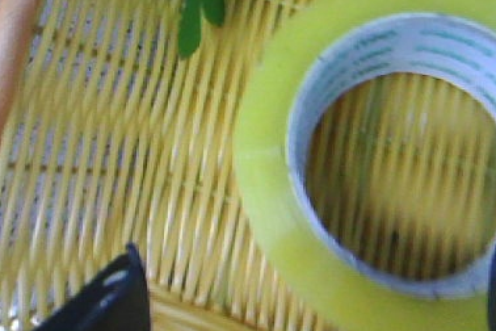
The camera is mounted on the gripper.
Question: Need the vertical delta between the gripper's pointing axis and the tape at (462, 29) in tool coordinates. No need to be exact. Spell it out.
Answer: up three centimetres

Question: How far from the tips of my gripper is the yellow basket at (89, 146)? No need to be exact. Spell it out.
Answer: thirteen centimetres

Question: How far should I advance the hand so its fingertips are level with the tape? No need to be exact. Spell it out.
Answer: nine centimetres

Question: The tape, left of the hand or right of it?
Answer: right

